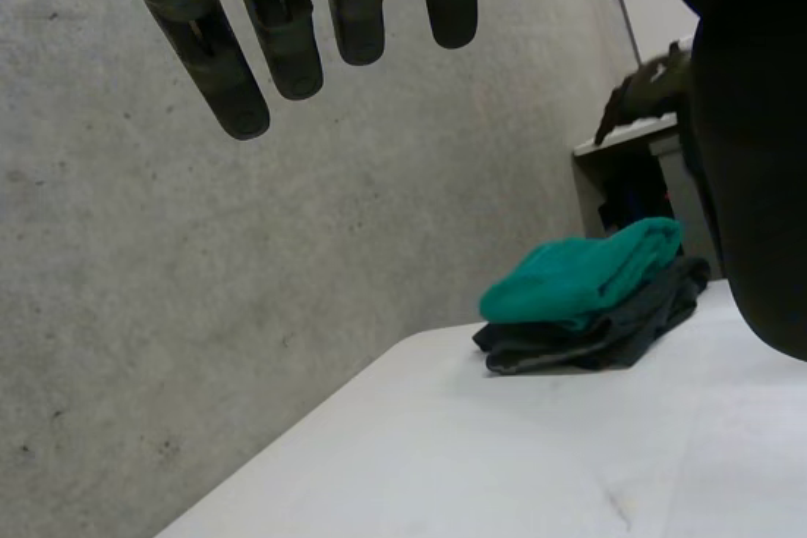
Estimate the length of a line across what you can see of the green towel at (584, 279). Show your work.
Physical size ≈ 23.2 cm
Opposite edges: (480, 306), (672, 258)
Size in pixels = √((672 - 480)² + (306 - 258)²) = 198 px
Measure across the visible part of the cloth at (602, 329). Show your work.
Physical size ≈ 24.6 cm
Opposite edges: (490, 369), (696, 297)
Size in pixels = √((696 - 490)² + (369 - 297)²) = 218 px
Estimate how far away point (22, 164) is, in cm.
58.4
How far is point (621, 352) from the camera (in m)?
0.58
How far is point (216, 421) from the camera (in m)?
0.70
